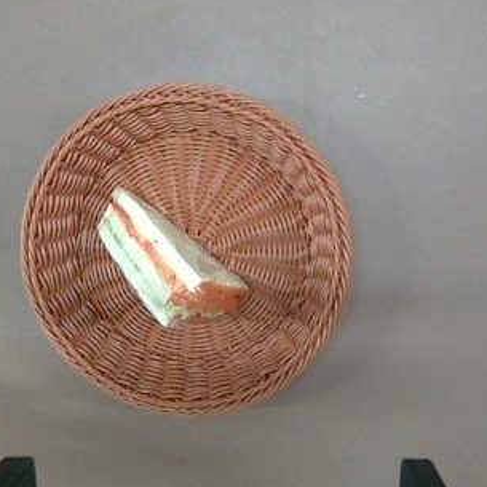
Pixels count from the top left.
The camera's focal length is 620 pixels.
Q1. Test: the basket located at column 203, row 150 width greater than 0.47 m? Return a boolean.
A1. False

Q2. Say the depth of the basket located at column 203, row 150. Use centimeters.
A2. 57.0 cm.

